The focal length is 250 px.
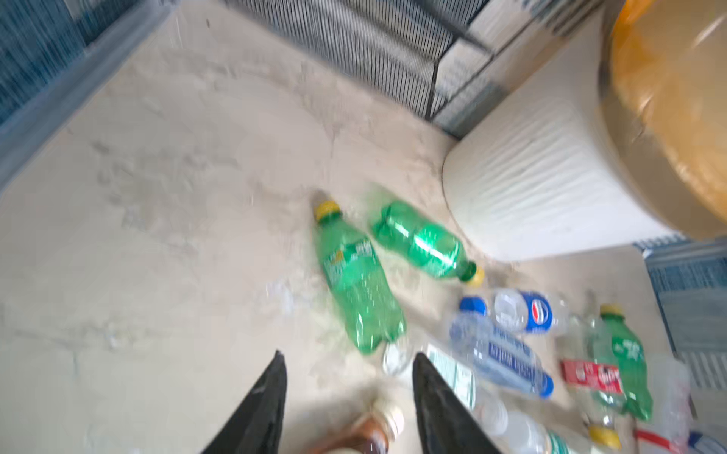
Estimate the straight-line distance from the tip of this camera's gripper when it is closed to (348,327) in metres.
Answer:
0.159

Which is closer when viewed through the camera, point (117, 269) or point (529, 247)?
point (117, 269)

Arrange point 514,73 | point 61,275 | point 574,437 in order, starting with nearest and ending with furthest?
point 61,275
point 574,437
point 514,73

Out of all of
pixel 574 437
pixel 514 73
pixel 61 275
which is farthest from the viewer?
pixel 514 73

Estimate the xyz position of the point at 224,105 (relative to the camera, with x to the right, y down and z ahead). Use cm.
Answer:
(-15.7, -13.4, 32.1)

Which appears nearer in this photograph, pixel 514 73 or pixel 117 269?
pixel 117 269

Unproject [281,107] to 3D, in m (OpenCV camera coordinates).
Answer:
(-0.094, -0.145, 0.354)

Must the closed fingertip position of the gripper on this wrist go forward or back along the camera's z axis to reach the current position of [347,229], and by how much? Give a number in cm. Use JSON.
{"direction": "forward", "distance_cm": 18.5}

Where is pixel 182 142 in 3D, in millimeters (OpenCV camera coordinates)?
(-187, -81, 285)

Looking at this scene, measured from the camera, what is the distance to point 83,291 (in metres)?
0.212

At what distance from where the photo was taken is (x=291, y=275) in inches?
11.20

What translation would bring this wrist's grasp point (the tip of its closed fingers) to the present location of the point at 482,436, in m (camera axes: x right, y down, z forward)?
(0.032, -0.003, -0.035)

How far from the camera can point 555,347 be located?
42.0cm

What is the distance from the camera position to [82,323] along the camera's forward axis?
20.6 cm

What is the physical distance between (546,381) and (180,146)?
0.526 metres

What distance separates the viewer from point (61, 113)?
0.250 metres

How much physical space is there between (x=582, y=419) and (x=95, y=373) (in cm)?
61.8

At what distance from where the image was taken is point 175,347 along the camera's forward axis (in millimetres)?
224

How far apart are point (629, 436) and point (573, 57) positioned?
56.2 cm

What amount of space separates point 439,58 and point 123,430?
1.770 ft

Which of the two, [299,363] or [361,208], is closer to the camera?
[299,363]

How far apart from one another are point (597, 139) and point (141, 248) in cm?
45.9

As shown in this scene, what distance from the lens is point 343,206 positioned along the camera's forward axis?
1.118 ft

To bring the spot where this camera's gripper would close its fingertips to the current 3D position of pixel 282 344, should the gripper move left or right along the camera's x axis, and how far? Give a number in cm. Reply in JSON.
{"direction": "left", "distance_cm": 6.7}

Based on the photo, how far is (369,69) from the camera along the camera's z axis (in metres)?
0.431

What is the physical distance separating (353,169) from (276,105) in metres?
0.133

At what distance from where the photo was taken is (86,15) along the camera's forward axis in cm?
29.3
